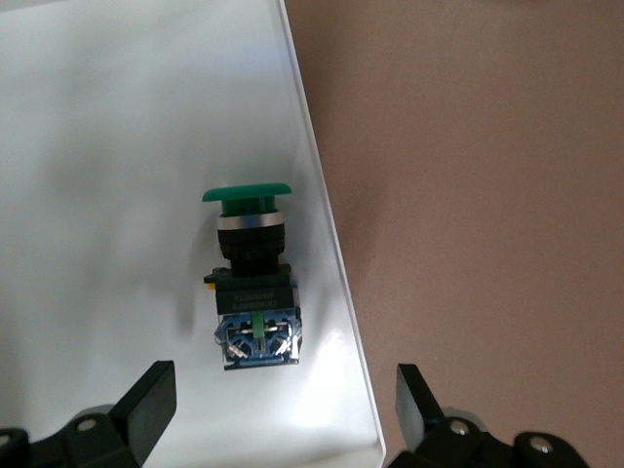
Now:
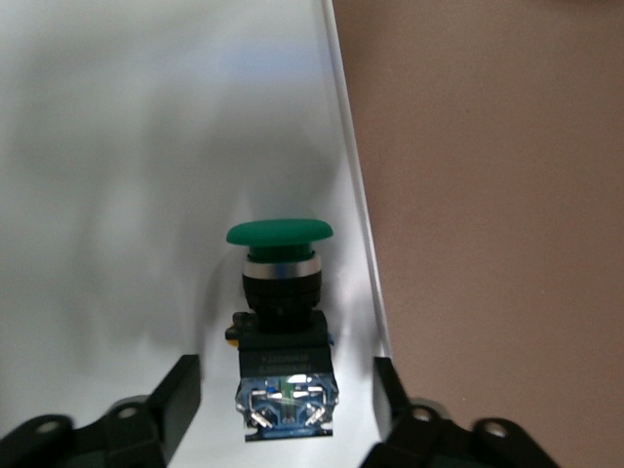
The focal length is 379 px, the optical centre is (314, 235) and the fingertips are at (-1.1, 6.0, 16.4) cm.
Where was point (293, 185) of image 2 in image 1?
[261, 157]
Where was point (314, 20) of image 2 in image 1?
[272, 19]
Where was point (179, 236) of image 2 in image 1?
[165, 205]
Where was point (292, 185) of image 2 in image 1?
[260, 157]
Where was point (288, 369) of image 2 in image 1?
[257, 305]
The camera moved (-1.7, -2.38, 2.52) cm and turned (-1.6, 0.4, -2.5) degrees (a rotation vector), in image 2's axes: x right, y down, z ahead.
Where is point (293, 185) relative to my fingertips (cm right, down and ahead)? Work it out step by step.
In image 1: (261, 157)
Lens distortion: small
With the camera's turn undone = (261, 157) rotated by (1.6, -0.4, 2.5) degrees = (262, 144)
Disparity in y = 144 - 185 = -41 px
Pixels from centre = 144 - 235 = -91 px
Depth = (focal length * move down - pixels from centre * move ahead) / disparity = (379 * (-2.38) - (-91) * 2.52) / (-41) = (-902.02 - (-229.32)) / (-41) = -672.7 / (-41) = 16.4 cm
Right of the camera = (x - centre x) * depth / focal length = (293 - 314) * 16.4 / 379 = -0.9 cm
Down from the camera = (y - centre y) * depth / focal length = (185 - 235) * 16.4 / 379 = -2.2 cm
From the fingertips = (right, down, depth) - fingertips = (-0.9, -2.2, 16.4) - (-1.1, 6.0, 16.4) = (0.2, -8.2, 0.0) cm
Would closing now pinch that exact spot? no
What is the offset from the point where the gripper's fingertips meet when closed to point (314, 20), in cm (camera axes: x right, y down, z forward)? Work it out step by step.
In image 1: (272, 19)
Lens distortion: small
With the camera's turn undone = (272, 19) rotated by (1.6, -0.4, 2.5) degrees = (278, 3)
Disparity in x = 278 - 314 = -36 px
Pixels from centre = 278 - 314 = -36 px
Depth = (focal length * move right - pixels from centre * move ahead) / disparity = (379 * (-1.7) - (-36) * 2.52) / (-36) = (-644.3 - (-90.72)) / (-36) = -553.58 / (-36) = 15.4 cm
Right of the camera = (x - centre x) * depth / focal length = (314 - 314) * 15.4 / 379 = 0.0 cm
Down from the camera = (y - centre y) * depth / focal length = (20 - 235) * 15.4 / 379 = -8.7 cm
From the fingertips = (right, down, depth) - fingertips = (0.0, -8.7, 15.4) - (-1.1, 6.0, 16.4) = (1.1, -14.7, -1.0) cm
Would closing now pinch that exact spot? no
